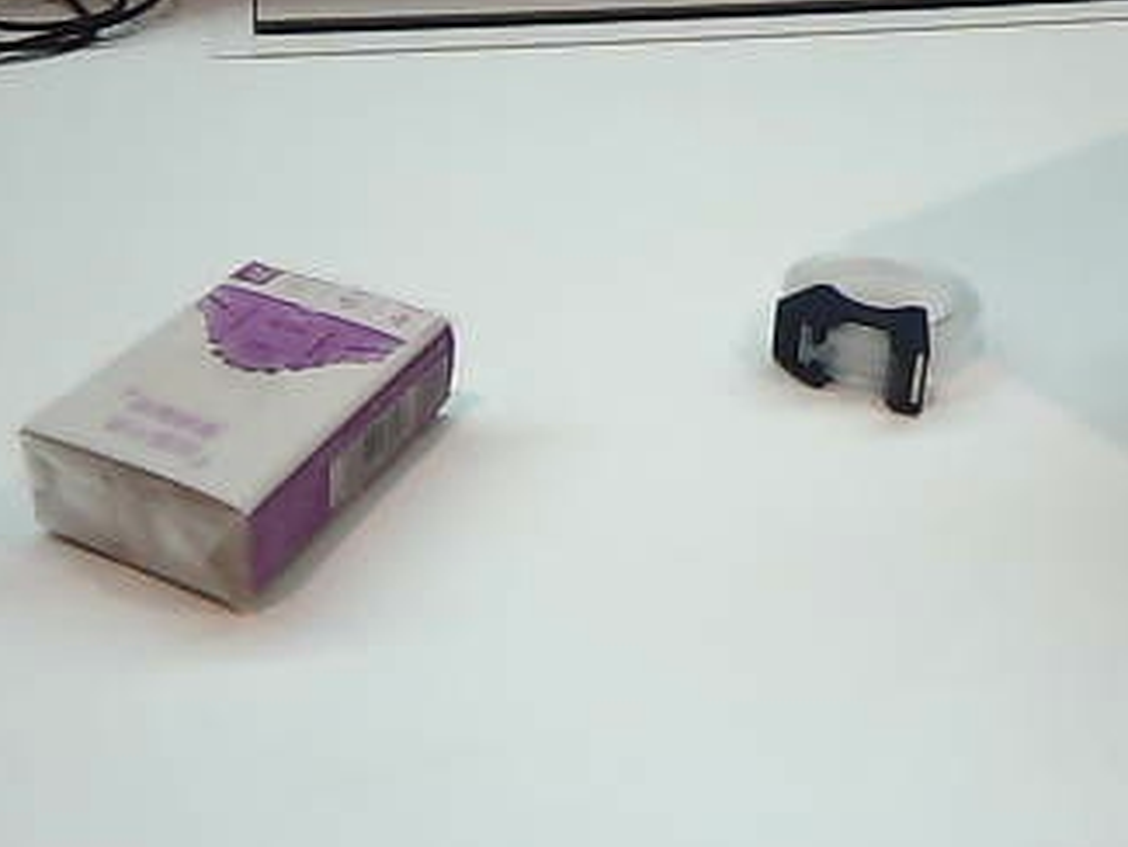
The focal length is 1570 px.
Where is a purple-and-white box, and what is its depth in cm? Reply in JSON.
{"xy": [203, 456], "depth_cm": 30.2}
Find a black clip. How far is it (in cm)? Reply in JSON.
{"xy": [820, 307], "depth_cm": 37.6}
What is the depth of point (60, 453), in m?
0.31
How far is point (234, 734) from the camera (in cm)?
28.3
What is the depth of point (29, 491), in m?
0.34
